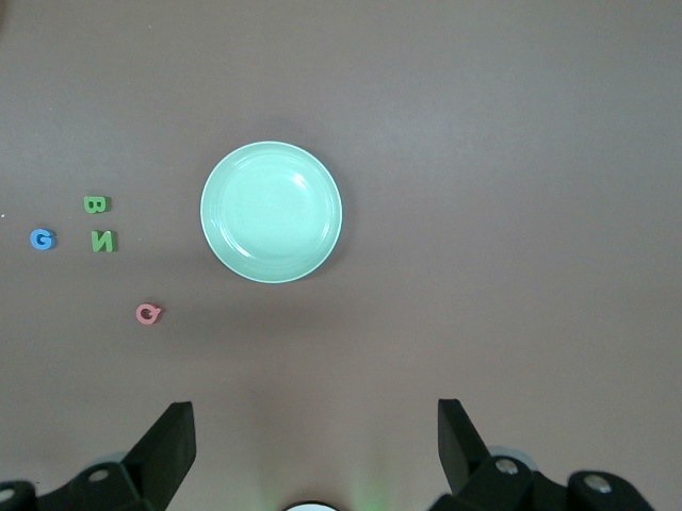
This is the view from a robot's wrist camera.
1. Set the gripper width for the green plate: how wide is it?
19.7 centimeters
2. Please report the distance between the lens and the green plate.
59.4 centimeters
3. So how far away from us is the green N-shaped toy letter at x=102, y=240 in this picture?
60.5 centimeters
